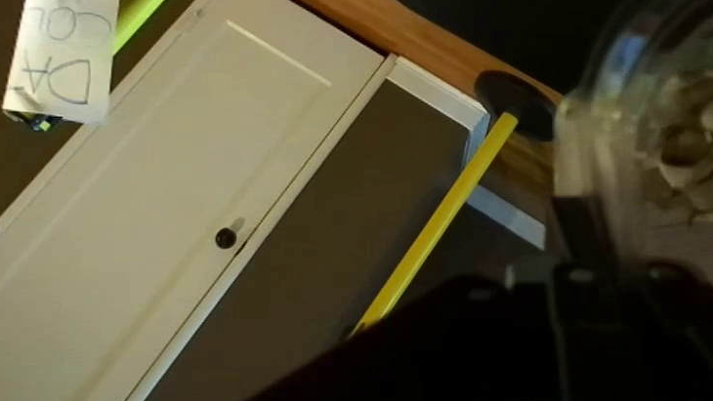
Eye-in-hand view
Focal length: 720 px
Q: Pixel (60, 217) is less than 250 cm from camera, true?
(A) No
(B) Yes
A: A
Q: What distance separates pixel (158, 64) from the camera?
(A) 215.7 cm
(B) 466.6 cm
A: B
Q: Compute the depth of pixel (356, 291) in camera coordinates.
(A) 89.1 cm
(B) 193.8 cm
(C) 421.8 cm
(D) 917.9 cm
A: C
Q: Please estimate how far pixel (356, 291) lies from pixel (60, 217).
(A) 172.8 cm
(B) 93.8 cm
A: A
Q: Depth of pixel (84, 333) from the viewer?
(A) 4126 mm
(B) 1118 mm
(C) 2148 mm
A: A
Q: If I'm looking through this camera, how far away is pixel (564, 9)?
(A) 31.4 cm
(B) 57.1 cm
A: B
